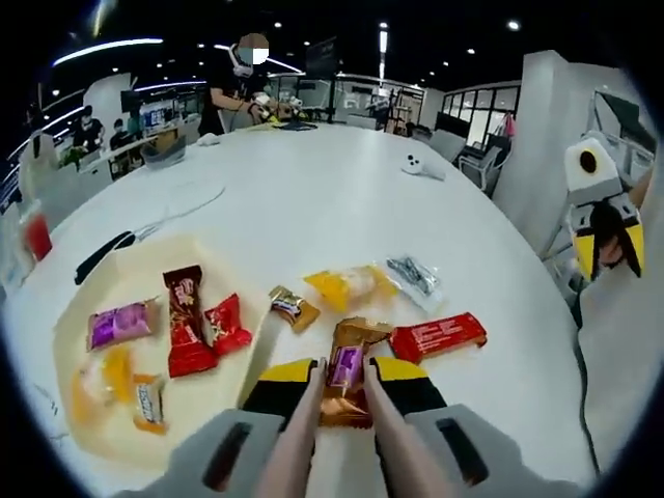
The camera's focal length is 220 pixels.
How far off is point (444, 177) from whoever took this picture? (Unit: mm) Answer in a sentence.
Point (444, 177) sits 543 millimeters from the camera.
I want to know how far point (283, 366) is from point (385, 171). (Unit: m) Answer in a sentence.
The segment joining point (283, 366) and point (385, 171) has a length of 0.514 meters.
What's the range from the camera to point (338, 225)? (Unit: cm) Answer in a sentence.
Point (338, 225) sits 27.6 centimeters from the camera.
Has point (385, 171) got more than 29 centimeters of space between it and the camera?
Yes
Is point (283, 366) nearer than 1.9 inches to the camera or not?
No
